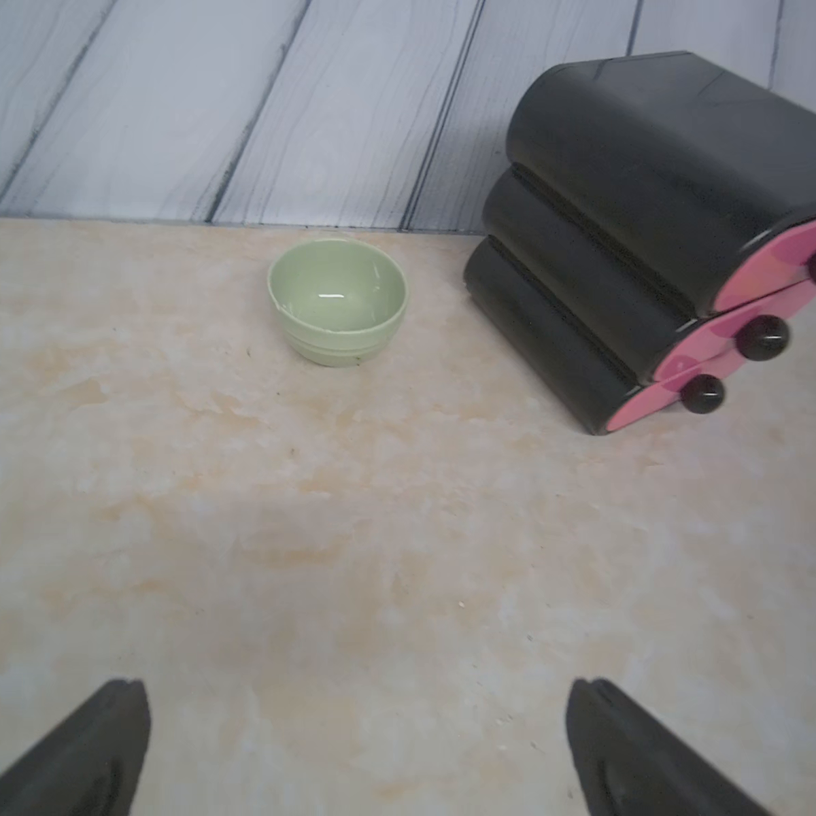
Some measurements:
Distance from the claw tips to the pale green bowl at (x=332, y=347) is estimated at 0.28 metres.
